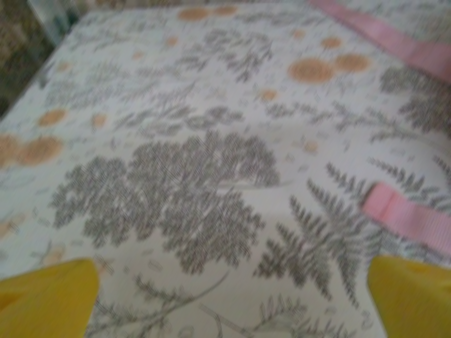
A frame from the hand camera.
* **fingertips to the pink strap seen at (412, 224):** 121 mm
